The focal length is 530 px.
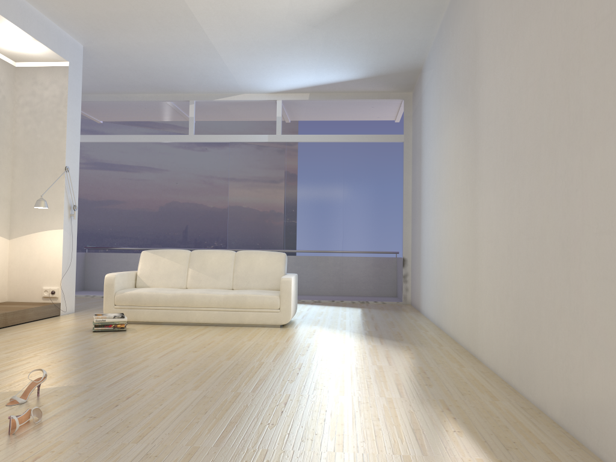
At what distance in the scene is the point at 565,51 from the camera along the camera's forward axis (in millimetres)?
2642

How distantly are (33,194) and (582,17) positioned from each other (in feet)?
21.2

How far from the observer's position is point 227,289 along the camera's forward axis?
6512 mm

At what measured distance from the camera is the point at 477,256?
14.3 ft

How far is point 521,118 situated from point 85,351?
3.74 m

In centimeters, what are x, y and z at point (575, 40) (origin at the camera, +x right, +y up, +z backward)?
(127, 90, -252)

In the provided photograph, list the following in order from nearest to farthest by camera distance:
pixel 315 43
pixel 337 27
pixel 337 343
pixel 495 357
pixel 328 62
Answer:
pixel 495 357, pixel 337 343, pixel 337 27, pixel 315 43, pixel 328 62

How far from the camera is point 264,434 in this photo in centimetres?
247

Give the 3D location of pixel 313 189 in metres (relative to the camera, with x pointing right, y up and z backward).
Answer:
(0.09, 0.72, -9.15)

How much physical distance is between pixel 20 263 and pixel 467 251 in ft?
17.9

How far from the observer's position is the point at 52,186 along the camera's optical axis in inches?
267

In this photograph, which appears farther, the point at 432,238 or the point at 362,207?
the point at 362,207

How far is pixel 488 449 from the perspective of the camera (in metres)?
2.33

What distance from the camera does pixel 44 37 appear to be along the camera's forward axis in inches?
247

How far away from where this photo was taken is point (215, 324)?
19.7 ft

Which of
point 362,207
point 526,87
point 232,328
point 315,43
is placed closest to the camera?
point 526,87

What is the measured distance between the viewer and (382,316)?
7.20m

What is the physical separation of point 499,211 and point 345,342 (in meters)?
2.01

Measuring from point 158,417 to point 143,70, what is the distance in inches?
262

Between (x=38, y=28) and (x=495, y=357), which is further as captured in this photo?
(x=38, y=28)

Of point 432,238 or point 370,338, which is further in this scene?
point 432,238

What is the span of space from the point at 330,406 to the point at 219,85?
6.97m

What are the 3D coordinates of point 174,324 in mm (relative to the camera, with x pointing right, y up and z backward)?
(-1516, -1060, -6043)
